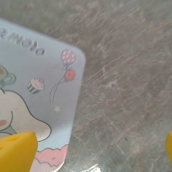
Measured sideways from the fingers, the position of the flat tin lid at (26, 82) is 69 mm left.
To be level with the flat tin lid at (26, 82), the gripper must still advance 48 mm.
